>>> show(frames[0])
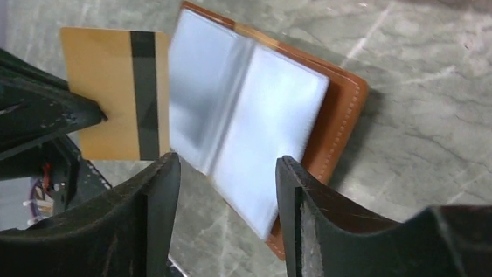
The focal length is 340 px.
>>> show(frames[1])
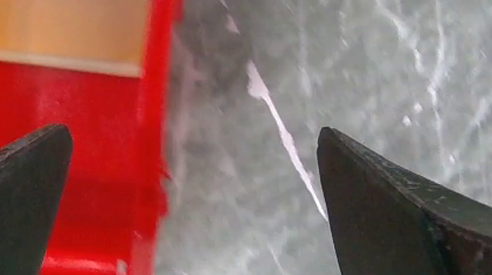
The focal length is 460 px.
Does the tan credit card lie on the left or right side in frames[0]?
left
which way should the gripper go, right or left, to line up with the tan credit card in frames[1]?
left
